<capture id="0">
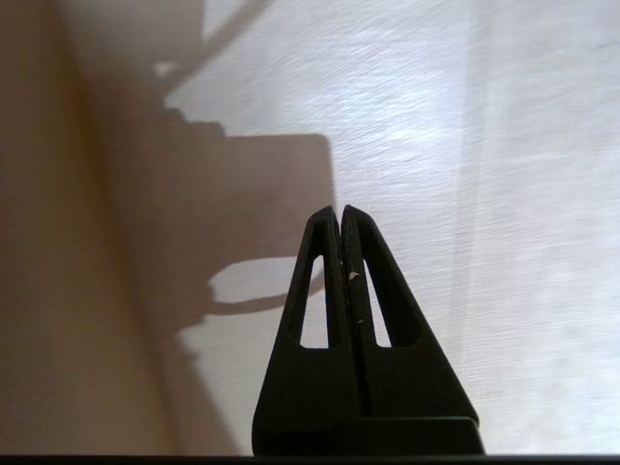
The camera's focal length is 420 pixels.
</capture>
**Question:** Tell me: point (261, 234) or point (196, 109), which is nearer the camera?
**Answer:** point (196, 109)

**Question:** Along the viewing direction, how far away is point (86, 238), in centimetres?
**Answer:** 18.3 cm

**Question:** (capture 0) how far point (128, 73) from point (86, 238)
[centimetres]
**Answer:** 7.6 cm

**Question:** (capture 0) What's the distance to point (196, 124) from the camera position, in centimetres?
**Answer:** 15.9 cm

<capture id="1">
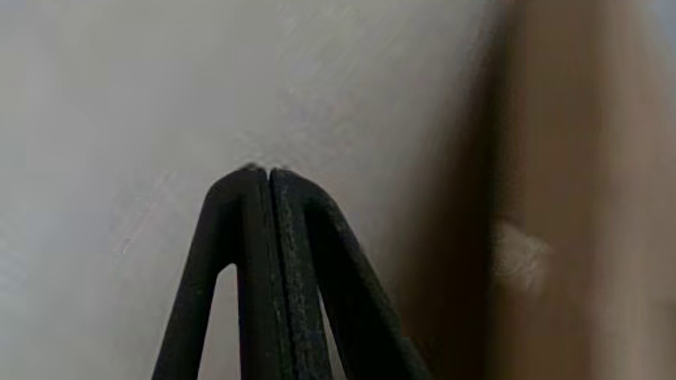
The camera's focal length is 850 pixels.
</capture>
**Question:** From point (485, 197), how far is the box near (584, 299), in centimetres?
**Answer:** 10.5 cm

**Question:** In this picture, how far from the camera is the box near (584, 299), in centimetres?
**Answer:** 29.7 cm

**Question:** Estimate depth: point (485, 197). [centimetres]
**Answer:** 39.5 cm

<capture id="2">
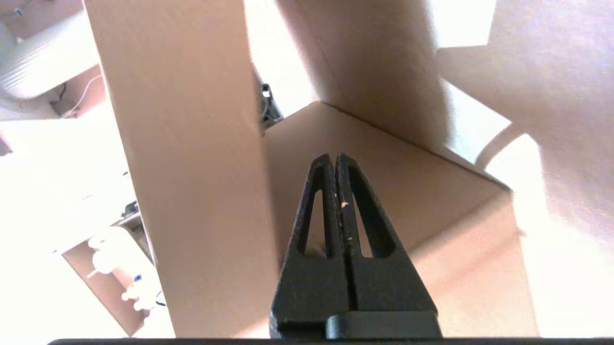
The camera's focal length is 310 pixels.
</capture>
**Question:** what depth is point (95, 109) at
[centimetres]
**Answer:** 133.3 cm

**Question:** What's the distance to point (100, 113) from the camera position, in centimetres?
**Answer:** 134.0 cm

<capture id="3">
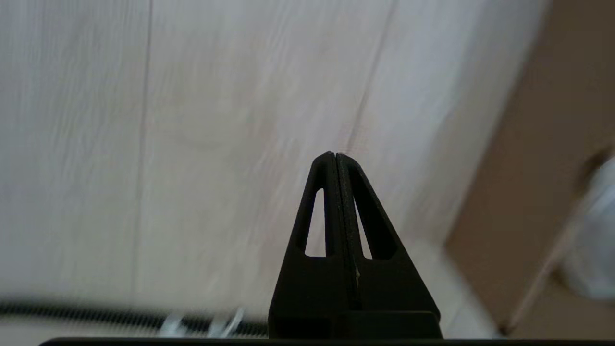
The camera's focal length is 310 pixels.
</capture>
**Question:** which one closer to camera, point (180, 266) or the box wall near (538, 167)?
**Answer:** the box wall near (538, 167)

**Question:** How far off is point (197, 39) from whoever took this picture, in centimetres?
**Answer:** 24.5 cm

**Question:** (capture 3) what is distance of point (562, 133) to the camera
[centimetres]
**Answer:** 22.5 cm

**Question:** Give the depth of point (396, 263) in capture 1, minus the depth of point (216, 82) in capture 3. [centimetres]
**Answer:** 9.1 cm

